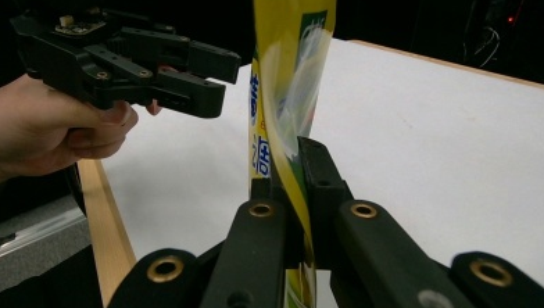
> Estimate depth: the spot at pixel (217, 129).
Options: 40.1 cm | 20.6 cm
40.1 cm
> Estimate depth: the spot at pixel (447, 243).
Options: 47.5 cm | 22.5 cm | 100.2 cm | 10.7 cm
22.5 cm
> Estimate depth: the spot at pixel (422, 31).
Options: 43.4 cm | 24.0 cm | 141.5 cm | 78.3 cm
141.5 cm
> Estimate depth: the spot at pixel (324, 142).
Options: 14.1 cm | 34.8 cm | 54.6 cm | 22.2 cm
34.8 cm
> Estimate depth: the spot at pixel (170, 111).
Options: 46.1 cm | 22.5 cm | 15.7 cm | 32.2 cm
46.1 cm
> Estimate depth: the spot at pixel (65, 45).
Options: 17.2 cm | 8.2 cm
17.2 cm
